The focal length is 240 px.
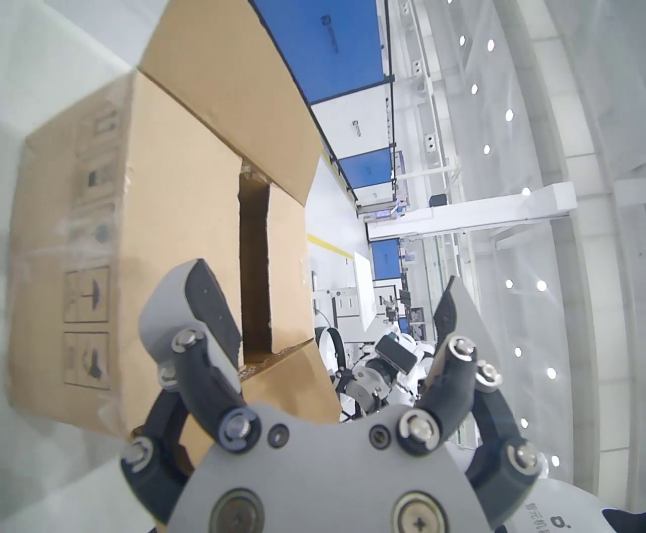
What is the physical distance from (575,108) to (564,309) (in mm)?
5198

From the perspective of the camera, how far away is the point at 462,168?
746.9 cm

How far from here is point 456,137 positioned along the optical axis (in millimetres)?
7451

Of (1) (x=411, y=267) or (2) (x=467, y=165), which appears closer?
(2) (x=467, y=165)

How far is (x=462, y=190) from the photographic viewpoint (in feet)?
24.724

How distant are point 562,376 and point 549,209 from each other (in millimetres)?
4446

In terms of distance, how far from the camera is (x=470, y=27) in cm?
654.0

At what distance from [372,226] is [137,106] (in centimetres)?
784.9

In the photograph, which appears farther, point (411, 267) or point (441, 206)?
point (411, 267)

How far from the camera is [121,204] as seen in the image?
5.46 inches

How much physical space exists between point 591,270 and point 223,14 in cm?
859.0

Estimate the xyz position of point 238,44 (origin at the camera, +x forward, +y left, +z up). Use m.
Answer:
(0.207, 0.083, 0.202)

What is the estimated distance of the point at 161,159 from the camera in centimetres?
16.2

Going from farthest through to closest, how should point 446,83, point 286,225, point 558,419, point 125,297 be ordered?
point 446,83 → point 558,419 → point 286,225 → point 125,297

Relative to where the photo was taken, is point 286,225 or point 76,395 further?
point 286,225

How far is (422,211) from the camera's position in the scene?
7322mm

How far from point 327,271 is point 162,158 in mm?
3271

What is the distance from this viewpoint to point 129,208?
0.460 ft

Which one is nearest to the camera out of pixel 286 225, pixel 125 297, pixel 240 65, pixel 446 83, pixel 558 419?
pixel 125 297

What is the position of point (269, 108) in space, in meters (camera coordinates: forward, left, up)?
(0.272, 0.069, 0.182)

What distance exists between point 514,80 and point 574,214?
13.034 ft

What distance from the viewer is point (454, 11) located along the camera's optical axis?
661.1cm

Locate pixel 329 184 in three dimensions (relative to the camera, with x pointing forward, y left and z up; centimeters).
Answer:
(405.4, -0.6, 138.0)
